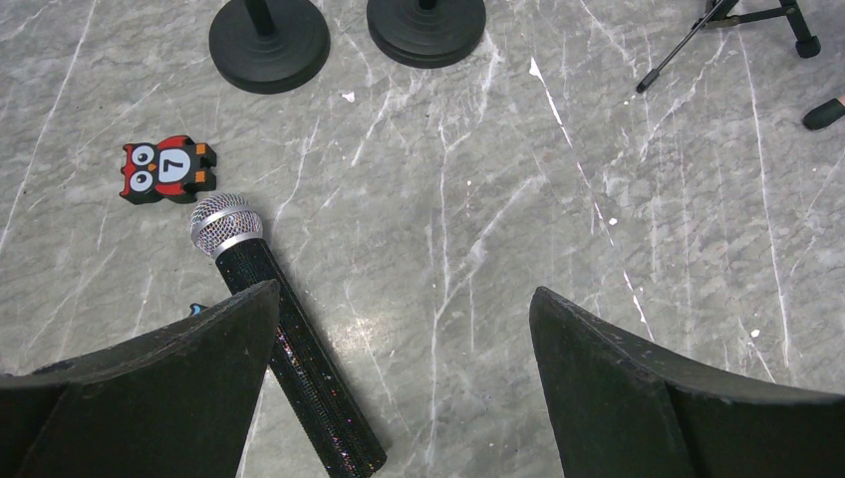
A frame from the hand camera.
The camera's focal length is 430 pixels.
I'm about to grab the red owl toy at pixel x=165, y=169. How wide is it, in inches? 2.8 in.
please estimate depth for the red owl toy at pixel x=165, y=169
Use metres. 0.348 m.
